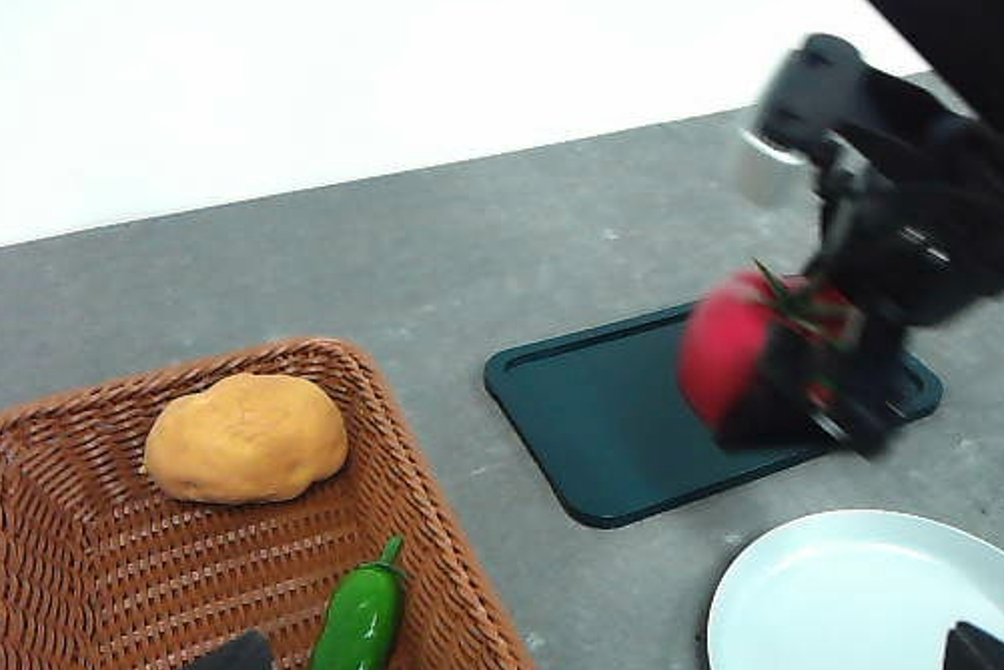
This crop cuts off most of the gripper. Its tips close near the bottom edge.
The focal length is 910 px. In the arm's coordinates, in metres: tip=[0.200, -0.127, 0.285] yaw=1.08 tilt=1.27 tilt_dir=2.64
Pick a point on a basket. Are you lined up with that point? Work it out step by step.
Basket: at (99, 594)
Going straight down, the gripper lands: below the picture
Error right in the picture ~ -0.238 m
Error up in the picture ~ 0.219 m
Picture right, in the arm's axes = (cos(yaw), sin(yaw)) = (cos(1.08), sin(1.08)) = (0.471, 0.882)
Picture up, in the arm's axes = (-sin(yaw), cos(yaw)) = (-0.882, 0.471)
Move = error right * picture right + error up * picture up = -0.238 * (0.471, 0.882) + 0.219 * (-0.882, 0.471) = (-0.305, -0.107) m
Goal = tip + move = (0.200, -0.127) + (-0.305, -0.107) = (-0.105, -0.234) m
Distance to move = sqrt((-0.305)**2 + (-0.107)**2) = 0.323 m
Lined up (within 0.02 m)? 0.323 >= 0.02, so no
